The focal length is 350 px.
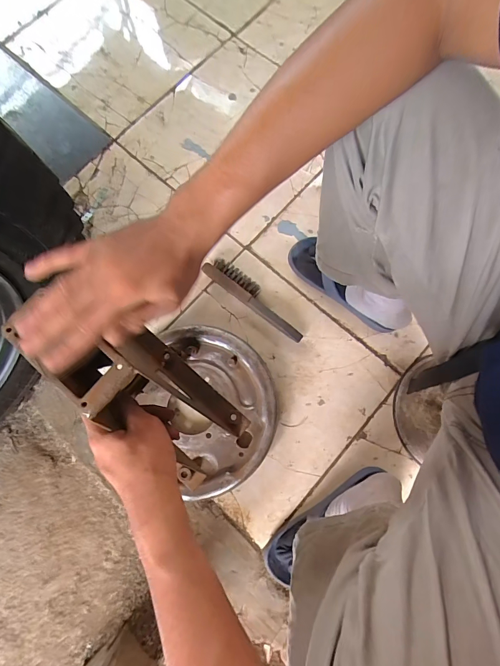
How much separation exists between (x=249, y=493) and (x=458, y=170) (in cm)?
56.5

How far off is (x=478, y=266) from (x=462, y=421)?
0.183m

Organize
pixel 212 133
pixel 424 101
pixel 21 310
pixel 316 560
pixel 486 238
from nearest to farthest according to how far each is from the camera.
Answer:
pixel 424 101 → pixel 21 310 → pixel 486 238 → pixel 316 560 → pixel 212 133

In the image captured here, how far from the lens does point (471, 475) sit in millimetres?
351

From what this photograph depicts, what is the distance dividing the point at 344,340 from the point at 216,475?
34.3 centimetres

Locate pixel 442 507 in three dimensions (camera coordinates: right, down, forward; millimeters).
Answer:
(177, 161, 321)

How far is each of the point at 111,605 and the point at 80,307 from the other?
59.3cm

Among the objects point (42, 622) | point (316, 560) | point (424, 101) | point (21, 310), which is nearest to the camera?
point (424, 101)

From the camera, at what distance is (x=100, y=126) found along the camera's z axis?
77.1cm

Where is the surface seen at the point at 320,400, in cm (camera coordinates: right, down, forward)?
(13.2, 12.7, 65.6)

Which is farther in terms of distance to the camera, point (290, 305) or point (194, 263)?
point (290, 305)

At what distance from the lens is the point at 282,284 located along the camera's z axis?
711 millimetres

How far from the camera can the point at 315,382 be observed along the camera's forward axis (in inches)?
26.08

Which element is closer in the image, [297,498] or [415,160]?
[415,160]

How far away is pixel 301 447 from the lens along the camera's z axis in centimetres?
63.9

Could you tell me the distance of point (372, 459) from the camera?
62.9 centimetres

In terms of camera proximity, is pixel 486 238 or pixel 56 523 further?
pixel 56 523

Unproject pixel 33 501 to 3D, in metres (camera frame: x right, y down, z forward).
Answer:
(-0.395, 0.308, 0.636)

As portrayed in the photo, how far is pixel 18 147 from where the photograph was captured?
0.334 meters

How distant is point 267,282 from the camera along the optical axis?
2.301ft

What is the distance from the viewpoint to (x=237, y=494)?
62.1cm

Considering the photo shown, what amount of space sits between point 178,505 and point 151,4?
3.488 feet

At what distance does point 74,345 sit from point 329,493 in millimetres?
517
